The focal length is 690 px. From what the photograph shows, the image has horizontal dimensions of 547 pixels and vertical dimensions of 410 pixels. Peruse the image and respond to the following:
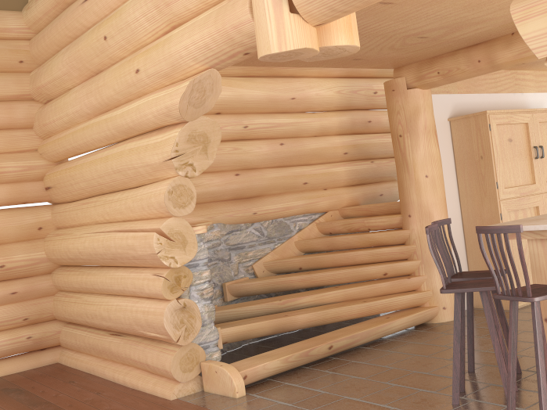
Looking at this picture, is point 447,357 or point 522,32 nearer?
point 522,32

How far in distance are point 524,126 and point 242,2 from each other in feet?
16.9

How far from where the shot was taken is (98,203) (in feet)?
24.9

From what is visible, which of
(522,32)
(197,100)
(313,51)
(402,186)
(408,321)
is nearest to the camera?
(522,32)

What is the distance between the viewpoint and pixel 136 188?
697cm

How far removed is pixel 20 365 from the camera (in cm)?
851

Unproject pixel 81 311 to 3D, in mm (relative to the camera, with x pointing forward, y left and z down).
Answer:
(7959, 2165, 1207)

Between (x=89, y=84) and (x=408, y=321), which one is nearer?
(x=89, y=84)

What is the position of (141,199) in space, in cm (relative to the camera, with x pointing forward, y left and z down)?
(662, 125, -6)

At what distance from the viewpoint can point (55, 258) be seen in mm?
8414

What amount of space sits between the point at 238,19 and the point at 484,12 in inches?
93.0

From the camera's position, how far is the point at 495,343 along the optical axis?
4.96 meters

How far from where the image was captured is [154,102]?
604 cm

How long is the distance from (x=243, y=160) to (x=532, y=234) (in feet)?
13.3

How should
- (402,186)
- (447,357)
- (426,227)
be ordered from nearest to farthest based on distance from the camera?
(426,227), (447,357), (402,186)

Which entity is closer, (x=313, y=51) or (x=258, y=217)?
(x=313, y=51)

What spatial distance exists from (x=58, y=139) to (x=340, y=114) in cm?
358

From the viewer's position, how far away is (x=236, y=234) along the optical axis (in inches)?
327

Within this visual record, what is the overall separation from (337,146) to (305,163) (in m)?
0.53

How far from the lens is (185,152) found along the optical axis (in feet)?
20.0

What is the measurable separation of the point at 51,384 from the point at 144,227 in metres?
2.33

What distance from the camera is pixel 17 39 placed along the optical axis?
8.75 m

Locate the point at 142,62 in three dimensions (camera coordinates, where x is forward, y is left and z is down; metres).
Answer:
(6.09, 1.14, -1.25)
